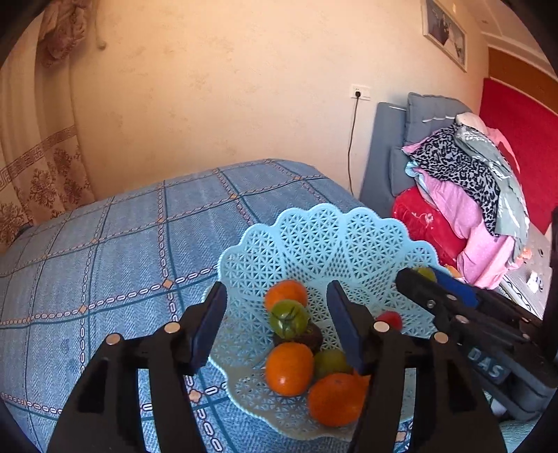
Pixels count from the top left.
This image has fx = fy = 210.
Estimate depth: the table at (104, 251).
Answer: 24.1 cm, roughly.
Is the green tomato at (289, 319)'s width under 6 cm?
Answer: Yep
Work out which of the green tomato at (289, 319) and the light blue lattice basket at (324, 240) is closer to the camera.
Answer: The green tomato is in front.
